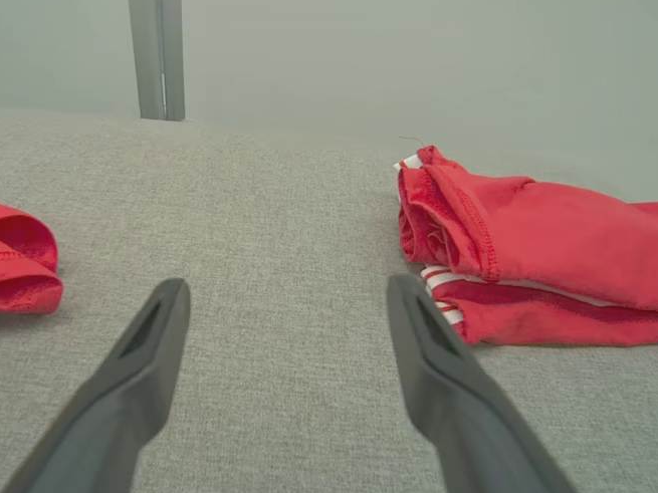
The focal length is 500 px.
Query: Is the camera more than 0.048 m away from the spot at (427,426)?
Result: yes
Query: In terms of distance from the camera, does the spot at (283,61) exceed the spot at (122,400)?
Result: yes
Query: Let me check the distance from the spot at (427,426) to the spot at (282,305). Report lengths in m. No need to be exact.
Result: 0.18 m
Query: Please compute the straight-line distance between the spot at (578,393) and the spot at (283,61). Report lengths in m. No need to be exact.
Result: 0.63 m
